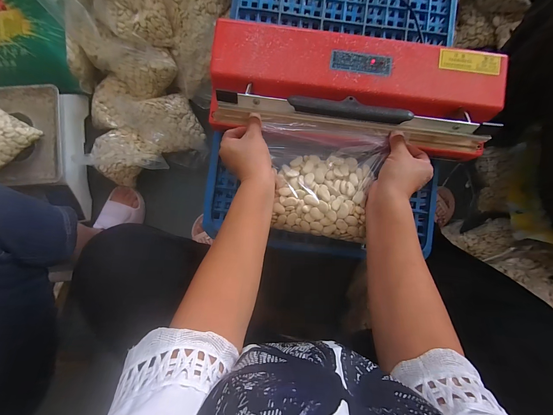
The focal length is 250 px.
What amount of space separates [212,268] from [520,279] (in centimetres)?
73.5

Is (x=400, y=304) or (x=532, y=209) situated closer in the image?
(x=400, y=304)

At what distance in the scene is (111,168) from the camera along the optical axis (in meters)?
0.669

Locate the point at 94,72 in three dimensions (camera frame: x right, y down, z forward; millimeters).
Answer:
(-518, -385, 721)

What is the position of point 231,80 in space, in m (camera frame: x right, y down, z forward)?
(-0.065, -0.183, 0.362)

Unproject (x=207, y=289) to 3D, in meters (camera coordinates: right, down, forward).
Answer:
(-0.083, 0.098, 0.301)

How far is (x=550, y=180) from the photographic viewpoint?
0.566 m

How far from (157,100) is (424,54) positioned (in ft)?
2.024

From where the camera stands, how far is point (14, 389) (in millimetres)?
441

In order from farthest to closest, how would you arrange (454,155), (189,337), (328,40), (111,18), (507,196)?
1. (507,196)
2. (111,18)
3. (454,155)
4. (328,40)
5. (189,337)

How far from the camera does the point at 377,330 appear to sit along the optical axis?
0.327m

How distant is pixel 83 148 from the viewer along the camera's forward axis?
693 millimetres

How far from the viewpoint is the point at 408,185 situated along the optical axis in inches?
13.33

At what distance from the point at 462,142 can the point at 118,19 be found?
0.780 meters

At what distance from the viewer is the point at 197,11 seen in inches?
25.00

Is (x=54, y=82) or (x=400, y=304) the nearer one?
(x=400, y=304)

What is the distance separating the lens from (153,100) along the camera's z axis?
2.188ft

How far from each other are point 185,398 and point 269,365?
0.075 metres

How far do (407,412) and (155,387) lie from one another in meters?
0.212

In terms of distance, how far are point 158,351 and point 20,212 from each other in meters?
0.332

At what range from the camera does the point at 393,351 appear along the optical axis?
30.3cm

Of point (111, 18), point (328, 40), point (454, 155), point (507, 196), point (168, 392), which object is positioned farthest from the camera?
point (507, 196)
